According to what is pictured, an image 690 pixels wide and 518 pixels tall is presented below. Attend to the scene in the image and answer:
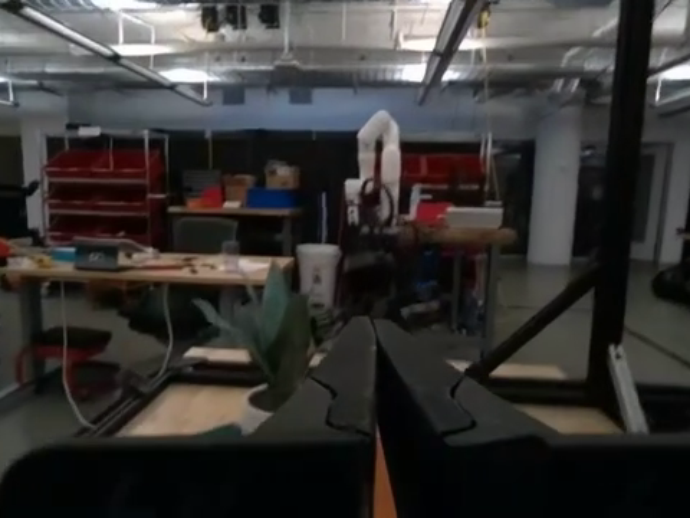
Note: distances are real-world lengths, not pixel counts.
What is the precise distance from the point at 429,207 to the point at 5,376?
307.4 cm

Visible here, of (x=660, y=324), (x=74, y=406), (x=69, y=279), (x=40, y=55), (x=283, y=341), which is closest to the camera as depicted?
(x=283, y=341)

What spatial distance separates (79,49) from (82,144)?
39.69 inches

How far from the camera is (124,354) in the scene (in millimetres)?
3435

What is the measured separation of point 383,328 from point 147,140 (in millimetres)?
5756

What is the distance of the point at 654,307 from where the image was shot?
4.865m

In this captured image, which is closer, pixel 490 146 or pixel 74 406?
pixel 74 406

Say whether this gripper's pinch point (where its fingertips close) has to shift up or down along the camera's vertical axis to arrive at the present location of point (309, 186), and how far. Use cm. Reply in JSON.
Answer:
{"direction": "up", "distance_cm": 82.8}

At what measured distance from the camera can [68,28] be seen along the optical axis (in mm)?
4186

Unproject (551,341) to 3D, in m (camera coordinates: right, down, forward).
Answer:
(1.625, 0.653, 3.700)

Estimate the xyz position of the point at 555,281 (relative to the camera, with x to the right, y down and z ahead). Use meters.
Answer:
(2.218, 0.236, 4.956)

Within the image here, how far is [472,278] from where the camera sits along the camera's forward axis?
359.3cm

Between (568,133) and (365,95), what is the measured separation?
2289 mm

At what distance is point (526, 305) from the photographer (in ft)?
13.701

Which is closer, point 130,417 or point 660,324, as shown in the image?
point 130,417

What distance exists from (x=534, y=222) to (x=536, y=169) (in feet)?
1.956

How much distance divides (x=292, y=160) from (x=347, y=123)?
766 mm

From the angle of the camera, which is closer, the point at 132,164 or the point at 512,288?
the point at 512,288

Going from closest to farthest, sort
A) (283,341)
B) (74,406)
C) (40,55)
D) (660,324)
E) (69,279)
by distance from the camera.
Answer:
(283,341), (69,279), (74,406), (660,324), (40,55)

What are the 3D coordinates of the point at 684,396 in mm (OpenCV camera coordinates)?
(550, 222, 760)

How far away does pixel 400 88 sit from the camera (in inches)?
209.45

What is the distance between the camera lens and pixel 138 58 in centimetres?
498.0

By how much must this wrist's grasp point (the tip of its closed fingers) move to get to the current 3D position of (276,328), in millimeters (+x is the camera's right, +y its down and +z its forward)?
(-91, 66, 460)

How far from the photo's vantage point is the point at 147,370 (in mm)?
3170

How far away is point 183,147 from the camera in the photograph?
17.403 ft

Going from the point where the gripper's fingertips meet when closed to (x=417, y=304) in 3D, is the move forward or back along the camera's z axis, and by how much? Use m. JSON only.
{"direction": "forward", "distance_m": 0.512}

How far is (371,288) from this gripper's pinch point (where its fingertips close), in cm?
52.4
